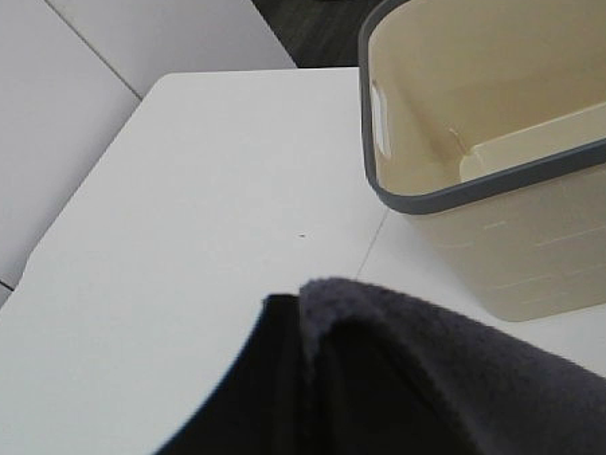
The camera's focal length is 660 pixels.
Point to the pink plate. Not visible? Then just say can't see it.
can't see it
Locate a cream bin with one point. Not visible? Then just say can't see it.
(573,239)
